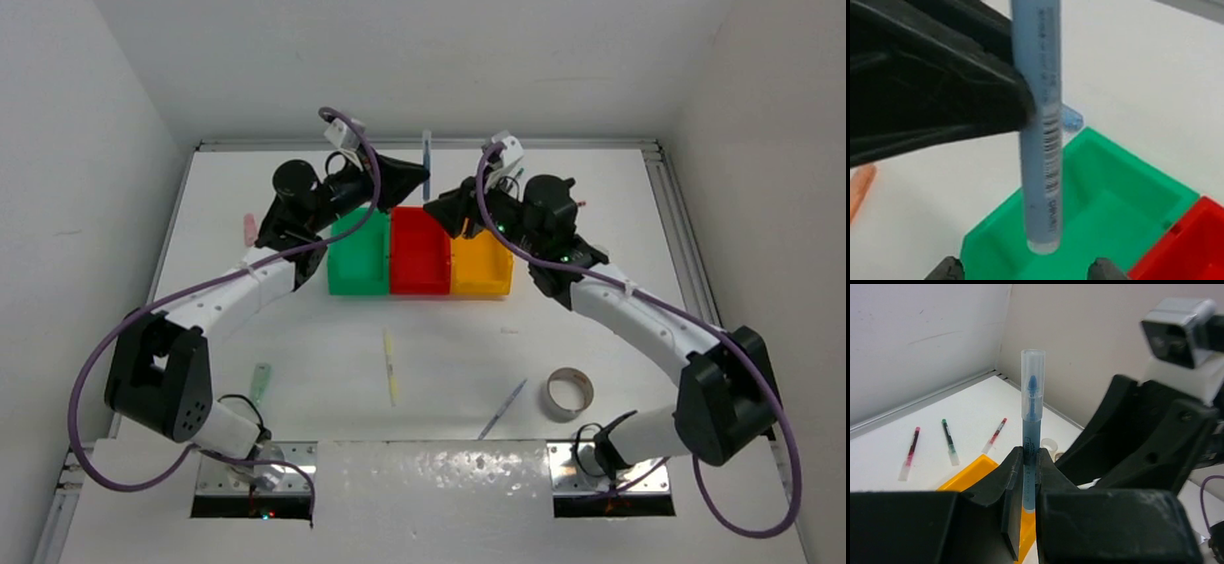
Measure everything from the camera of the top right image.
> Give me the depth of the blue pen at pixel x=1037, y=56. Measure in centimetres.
12.3 centimetres
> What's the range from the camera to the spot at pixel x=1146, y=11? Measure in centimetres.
67.7 centimetres
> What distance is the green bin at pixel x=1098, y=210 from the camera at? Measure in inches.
19.7 inches
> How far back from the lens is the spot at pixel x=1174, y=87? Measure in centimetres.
58.0 centimetres
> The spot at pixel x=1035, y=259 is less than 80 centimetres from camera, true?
yes
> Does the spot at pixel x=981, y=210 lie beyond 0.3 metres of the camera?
yes
